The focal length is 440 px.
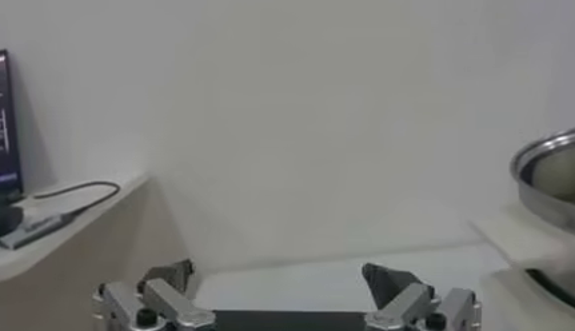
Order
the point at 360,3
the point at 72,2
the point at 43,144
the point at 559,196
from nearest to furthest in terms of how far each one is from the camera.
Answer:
the point at 559,196 → the point at 360,3 → the point at 72,2 → the point at 43,144

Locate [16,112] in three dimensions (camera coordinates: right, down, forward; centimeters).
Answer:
(-49.9, -9.7, 77.4)

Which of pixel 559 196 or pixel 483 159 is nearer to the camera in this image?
pixel 559 196

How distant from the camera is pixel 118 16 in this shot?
719mm

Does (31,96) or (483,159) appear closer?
(483,159)

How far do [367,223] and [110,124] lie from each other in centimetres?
47.6

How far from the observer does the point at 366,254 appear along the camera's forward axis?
73.9cm

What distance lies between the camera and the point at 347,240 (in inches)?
29.28

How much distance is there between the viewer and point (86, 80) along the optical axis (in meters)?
0.749

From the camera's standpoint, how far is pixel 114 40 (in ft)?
2.390

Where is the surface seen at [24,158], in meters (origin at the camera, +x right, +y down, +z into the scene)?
(-0.492, -0.014, 0.789)

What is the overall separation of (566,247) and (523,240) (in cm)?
2.6

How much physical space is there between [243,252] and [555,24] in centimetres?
59.5

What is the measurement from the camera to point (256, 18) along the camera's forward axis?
69.1cm

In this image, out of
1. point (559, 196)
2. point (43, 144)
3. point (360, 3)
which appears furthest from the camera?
point (43, 144)

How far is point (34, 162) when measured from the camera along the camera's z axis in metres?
0.791

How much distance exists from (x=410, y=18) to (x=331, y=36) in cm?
11.9

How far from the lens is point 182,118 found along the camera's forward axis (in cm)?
73.9

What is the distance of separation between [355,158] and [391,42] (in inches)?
7.34

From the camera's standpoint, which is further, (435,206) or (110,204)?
(435,206)

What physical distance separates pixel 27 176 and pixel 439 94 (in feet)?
2.429

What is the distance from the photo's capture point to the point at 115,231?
79.9 centimetres

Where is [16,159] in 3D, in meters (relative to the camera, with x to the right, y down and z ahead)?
(-0.475, -0.010, 0.738)
